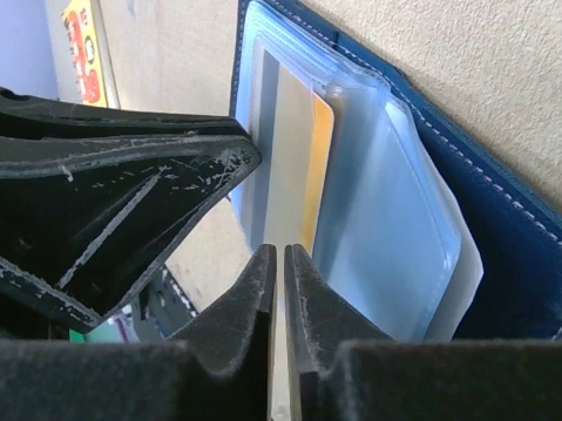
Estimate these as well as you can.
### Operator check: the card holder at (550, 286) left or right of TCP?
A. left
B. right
B.

